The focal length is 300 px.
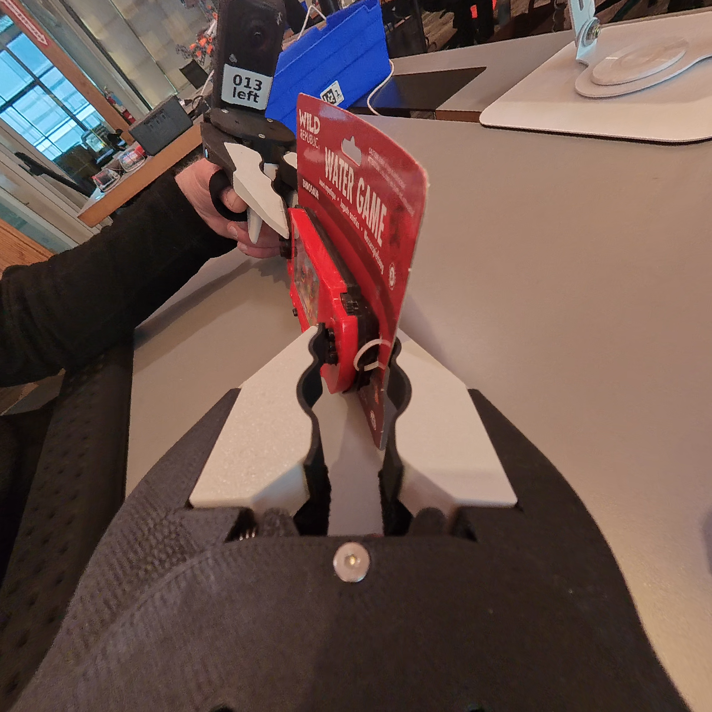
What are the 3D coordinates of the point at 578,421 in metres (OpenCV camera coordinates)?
(0.108, 0.032, 0.145)

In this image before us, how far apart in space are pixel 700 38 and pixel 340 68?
1.597 feet

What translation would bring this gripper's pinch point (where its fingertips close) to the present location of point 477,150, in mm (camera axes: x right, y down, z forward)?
(125, -198, 157)

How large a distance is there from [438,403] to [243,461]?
55 millimetres

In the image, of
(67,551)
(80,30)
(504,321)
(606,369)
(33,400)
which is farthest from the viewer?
(80,30)

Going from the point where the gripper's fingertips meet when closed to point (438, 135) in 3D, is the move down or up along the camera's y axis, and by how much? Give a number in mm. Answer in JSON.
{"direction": "up", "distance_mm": 254}

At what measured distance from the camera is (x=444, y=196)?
0.954 feet

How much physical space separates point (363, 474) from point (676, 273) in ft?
0.673

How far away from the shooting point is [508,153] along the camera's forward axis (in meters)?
0.285

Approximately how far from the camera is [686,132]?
205 millimetres

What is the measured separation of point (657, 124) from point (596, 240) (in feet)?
0.388

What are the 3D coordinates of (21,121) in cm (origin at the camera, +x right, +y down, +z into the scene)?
(-457.8, -321.7, 409.0)

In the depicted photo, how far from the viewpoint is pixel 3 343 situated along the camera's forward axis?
0.310 m

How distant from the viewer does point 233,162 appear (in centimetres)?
22.6

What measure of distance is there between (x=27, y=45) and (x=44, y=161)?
1320 millimetres

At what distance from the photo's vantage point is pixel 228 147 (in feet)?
0.776

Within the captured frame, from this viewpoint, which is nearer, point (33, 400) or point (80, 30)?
point (33, 400)

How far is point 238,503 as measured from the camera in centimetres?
6.2

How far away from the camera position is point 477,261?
0.228 meters

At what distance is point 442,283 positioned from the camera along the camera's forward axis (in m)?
0.231

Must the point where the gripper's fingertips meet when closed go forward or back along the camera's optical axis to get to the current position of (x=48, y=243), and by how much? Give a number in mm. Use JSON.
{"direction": "forward", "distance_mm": 3388}

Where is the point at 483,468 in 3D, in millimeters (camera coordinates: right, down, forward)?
(30, 26, 69)

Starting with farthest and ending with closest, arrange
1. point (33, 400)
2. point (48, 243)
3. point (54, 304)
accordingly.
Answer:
1. point (48, 243)
2. point (33, 400)
3. point (54, 304)

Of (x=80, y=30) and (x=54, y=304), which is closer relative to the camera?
(x=54, y=304)

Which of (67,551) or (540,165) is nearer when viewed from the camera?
(67,551)

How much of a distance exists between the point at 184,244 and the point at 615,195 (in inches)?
15.18

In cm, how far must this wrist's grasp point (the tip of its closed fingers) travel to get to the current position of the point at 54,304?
35.0
